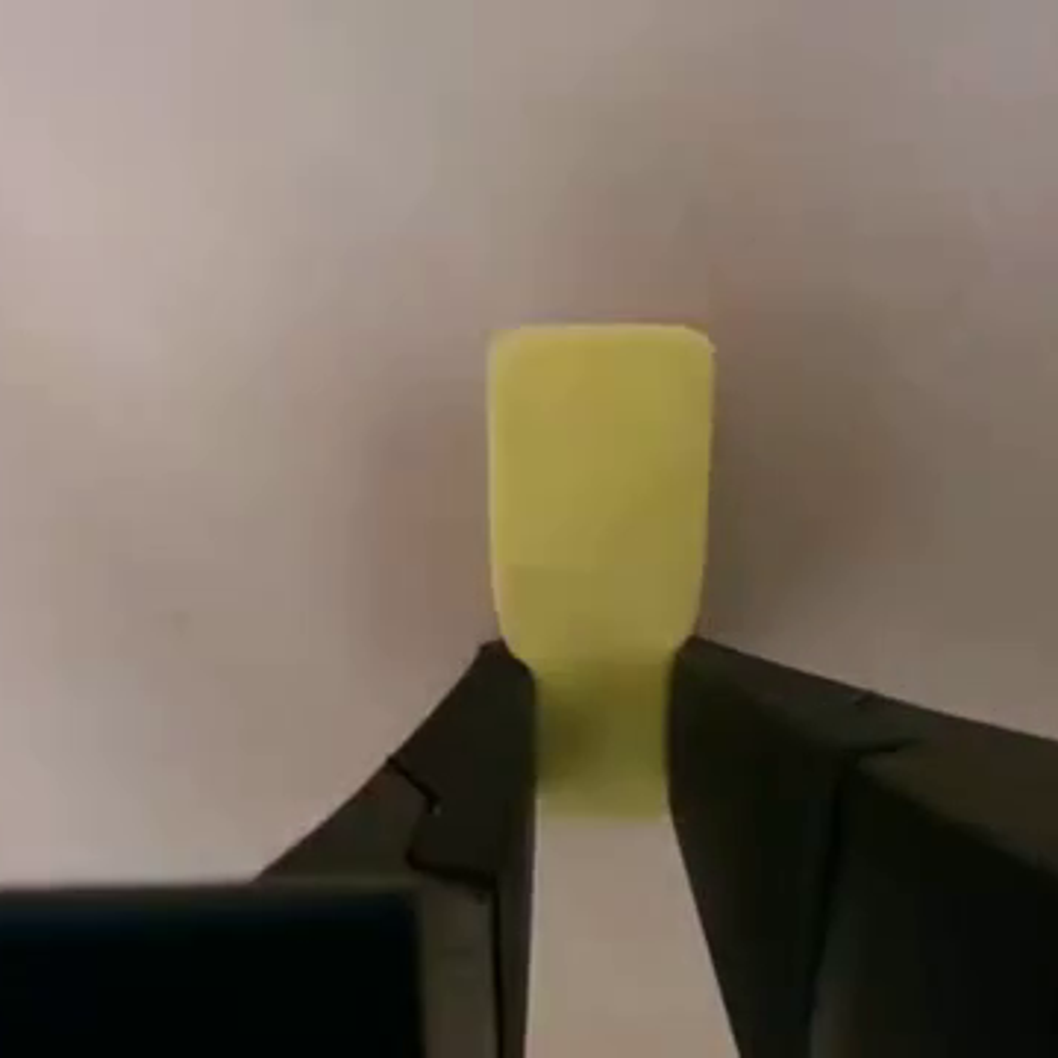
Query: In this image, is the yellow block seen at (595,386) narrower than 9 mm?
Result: no
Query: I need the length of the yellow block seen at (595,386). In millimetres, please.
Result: approximately 47 mm
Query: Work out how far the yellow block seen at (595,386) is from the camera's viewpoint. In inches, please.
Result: approximately 3.5 in
